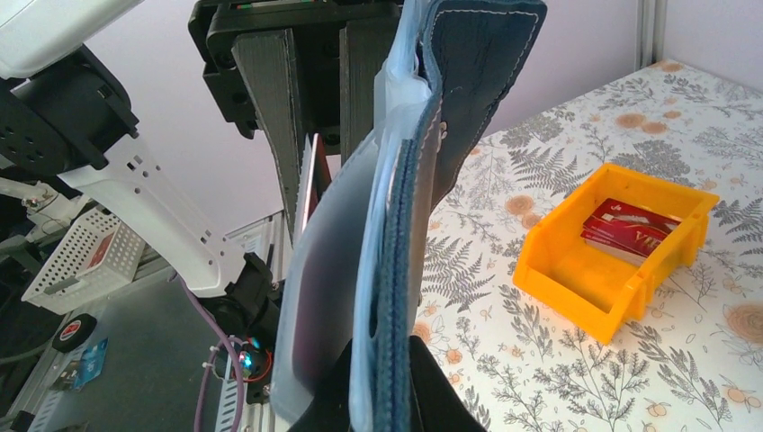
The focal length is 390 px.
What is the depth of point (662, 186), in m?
0.41
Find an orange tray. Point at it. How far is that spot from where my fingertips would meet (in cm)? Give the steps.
Where the fingertips would meet: pixel (390, 356), depth ≈ 9.5 cm
Orange tray: pixel (595, 288), depth ≈ 43.9 cm
Ahead = object depth − fingertip depth = 43.9 − 9.5 = 34.4 cm
Right of the fingertips ≈ 24.1 cm
Down from the fingertips ≈ 4.5 cm
Straight-line distance = √(ahead² + right² + down²) = √(34.4² + 24.1² + 4.5²) = 42.2 cm
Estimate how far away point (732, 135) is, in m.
0.52
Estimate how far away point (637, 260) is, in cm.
42.9
